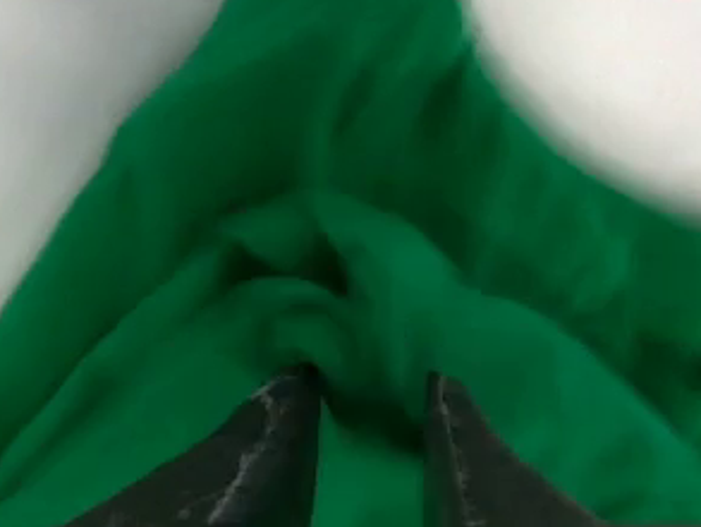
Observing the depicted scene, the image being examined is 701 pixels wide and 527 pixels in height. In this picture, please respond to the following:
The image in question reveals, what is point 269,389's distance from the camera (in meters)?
0.133

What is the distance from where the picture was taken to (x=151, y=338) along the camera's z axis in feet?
0.613

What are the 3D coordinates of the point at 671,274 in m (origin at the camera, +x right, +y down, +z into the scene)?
(0.086, 0.003, 0.247)

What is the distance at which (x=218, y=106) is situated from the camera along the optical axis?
0.174m

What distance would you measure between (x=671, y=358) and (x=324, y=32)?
0.488 ft

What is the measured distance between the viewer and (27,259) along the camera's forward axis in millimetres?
187

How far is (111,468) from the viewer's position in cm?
19.4

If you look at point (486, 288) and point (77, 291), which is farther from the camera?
point (486, 288)

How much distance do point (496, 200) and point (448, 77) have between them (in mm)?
31

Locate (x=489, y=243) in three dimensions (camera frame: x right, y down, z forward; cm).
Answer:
(3.1, -0.5, 21.0)

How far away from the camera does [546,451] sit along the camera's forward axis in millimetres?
254

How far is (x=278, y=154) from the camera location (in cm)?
18.4

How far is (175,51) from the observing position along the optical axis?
0.178m

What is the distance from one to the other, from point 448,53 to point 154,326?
79 mm

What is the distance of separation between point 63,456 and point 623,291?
0.461 ft

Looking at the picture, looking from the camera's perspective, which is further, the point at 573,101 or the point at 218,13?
the point at 573,101

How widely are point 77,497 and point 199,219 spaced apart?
0.207 ft

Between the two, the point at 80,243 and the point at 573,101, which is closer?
the point at 80,243

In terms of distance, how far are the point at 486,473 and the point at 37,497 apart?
12.5 centimetres

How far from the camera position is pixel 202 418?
0.645 feet

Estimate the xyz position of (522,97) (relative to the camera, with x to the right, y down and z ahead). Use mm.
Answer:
(39, -38, 212)
